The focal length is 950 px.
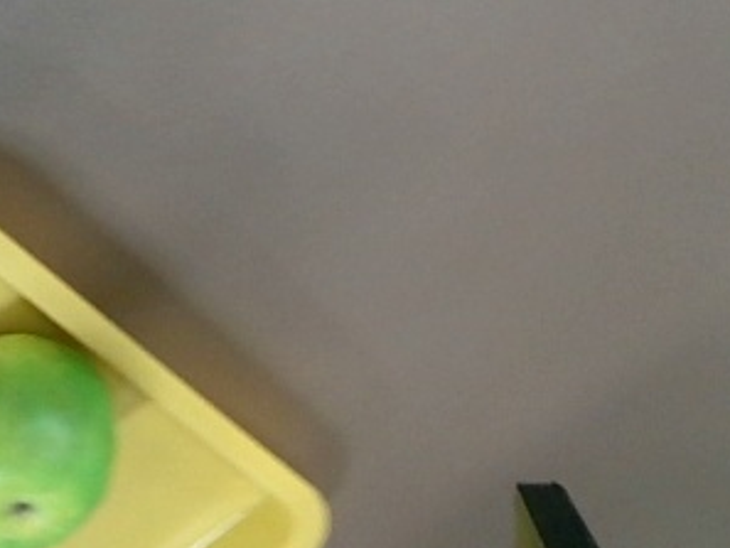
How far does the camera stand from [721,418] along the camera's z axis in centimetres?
53.1

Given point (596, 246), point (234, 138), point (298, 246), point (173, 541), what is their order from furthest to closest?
point (173, 541), point (596, 246), point (298, 246), point (234, 138)

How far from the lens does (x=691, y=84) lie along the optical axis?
0.417m

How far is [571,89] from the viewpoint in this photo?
0.403m

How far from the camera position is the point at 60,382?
37.1 cm

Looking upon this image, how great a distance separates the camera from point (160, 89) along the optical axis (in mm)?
361

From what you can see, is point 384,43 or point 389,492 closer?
point 384,43

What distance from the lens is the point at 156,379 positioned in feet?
1.296

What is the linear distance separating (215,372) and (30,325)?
85 mm

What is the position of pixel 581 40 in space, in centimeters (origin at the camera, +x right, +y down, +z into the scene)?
(8.9, -9.7, 39.2)

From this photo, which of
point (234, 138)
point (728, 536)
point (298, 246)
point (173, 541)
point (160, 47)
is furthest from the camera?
point (728, 536)

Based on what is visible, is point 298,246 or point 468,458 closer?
point 298,246

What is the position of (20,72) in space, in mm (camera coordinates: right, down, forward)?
(-130, -75, 344)

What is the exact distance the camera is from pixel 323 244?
415 mm

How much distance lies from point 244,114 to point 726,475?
35.2 cm

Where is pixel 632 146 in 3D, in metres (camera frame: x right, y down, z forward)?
(0.118, -0.057, 0.426)

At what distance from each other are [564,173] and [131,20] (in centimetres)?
19.9

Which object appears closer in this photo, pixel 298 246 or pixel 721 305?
pixel 298 246

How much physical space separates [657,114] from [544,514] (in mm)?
314

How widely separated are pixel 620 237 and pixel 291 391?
0.169m

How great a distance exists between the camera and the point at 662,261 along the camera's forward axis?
465 millimetres

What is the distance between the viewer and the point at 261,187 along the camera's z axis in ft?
1.293

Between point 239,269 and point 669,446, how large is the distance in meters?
0.265
